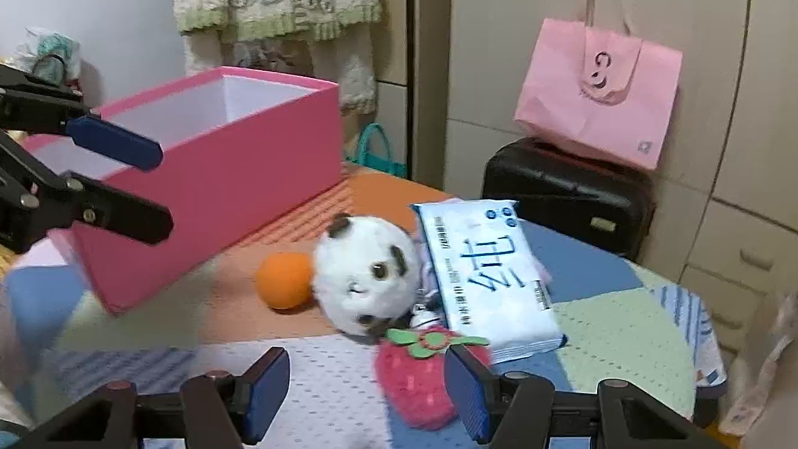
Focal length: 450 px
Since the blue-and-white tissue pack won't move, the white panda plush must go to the right in the image to meet it.
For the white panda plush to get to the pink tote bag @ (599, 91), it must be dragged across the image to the right.
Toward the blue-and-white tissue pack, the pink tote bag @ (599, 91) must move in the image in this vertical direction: down.
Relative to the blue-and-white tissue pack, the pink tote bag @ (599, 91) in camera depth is farther.
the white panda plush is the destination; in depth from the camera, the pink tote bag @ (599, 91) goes closer
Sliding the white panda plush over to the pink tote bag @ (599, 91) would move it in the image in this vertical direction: up.
